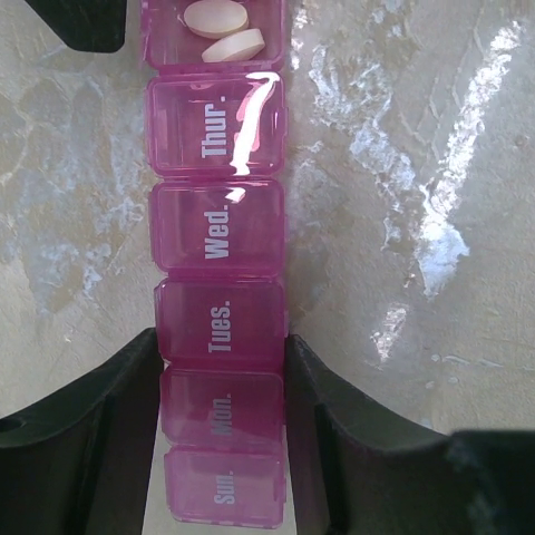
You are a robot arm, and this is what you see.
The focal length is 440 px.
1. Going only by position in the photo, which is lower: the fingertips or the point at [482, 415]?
the point at [482, 415]
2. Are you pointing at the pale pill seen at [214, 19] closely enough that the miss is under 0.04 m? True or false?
false
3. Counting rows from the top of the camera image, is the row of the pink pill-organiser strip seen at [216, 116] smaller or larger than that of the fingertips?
smaller
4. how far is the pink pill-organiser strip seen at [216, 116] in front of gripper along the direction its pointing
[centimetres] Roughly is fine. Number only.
3
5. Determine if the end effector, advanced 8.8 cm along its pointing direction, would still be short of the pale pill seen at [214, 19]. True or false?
false
